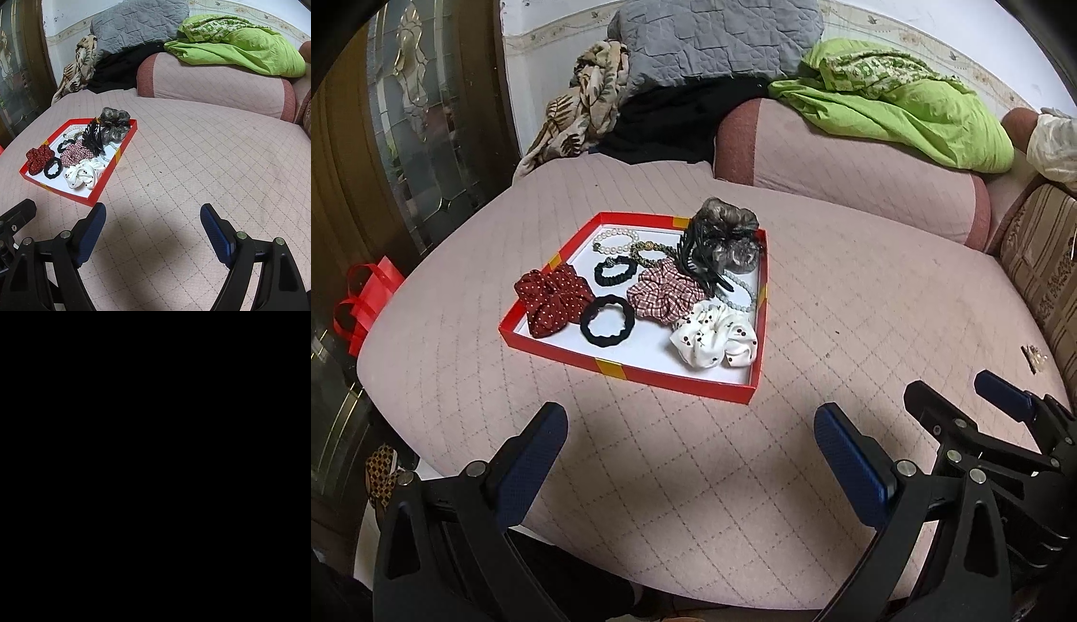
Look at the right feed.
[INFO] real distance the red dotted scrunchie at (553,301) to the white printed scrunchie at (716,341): 17.0 centimeters
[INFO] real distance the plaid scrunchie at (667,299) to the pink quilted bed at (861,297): 26.7 centimeters
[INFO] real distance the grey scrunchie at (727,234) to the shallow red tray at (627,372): 22.3 centimeters
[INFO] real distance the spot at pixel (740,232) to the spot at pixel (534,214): 41.8 centimeters
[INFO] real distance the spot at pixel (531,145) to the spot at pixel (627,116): 31.3 centimeters
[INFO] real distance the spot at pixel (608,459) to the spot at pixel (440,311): 35.5 centimeters
